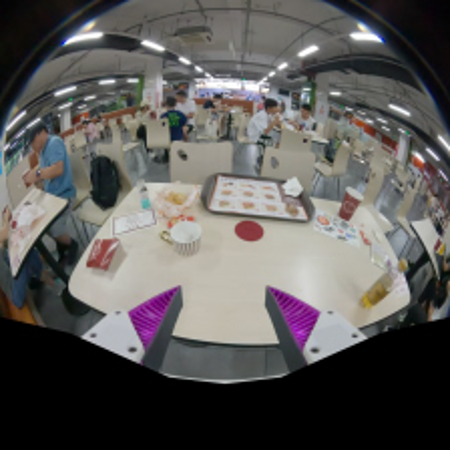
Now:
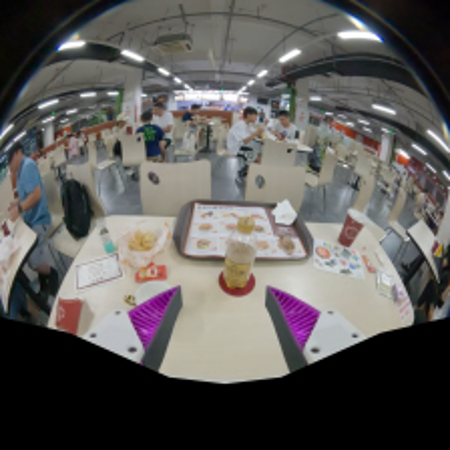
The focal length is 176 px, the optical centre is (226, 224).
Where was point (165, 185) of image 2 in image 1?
[193, 161]
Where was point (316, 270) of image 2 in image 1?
[315, 232]
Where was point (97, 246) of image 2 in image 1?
[133, 203]
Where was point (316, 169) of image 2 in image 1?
[330, 160]
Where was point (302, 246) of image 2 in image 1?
[305, 212]
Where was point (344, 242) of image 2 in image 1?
[343, 215]
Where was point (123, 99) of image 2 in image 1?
[144, 86]
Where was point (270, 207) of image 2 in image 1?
[281, 182]
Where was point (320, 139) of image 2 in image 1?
[339, 133]
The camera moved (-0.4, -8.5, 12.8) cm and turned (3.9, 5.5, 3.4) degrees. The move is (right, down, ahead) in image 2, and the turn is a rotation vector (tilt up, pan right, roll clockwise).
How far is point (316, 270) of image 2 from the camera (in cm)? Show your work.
Same point in image 1: (315, 232)
Lens distortion: too large to triangulate
Depth by eye ≈ 45.1 cm
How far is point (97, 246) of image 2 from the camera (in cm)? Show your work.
Same point in image 1: (133, 203)
Lens distortion: too large to triangulate
Depth by eye ≈ 44.9 cm
